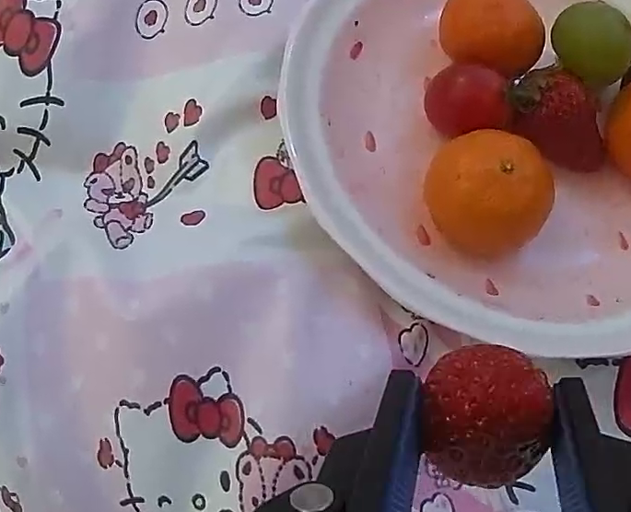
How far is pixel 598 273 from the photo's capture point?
0.632 ft

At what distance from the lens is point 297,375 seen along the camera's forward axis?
16.7 centimetres

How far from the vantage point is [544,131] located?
0.194 m

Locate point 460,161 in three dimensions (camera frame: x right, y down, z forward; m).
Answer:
(0.046, -0.031, 0.177)

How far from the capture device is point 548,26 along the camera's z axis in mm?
230

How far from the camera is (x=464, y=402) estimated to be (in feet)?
0.359

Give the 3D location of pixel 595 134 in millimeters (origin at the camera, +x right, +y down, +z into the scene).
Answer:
(106, -48, 195)

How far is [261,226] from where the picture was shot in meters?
0.188

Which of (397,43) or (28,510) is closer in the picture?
(28,510)

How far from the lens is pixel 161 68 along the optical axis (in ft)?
0.702

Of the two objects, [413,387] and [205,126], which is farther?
[205,126]

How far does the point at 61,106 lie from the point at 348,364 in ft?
0.482

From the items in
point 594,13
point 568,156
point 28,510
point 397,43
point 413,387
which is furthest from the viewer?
point 397,43

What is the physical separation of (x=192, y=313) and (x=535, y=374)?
0.342ft

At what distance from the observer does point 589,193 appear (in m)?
0.208

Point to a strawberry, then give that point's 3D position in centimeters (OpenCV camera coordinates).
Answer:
(487, 415), at (3.3, 3.2, 10.6)

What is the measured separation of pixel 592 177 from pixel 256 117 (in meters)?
0.136

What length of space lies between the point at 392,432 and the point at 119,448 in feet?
0.334
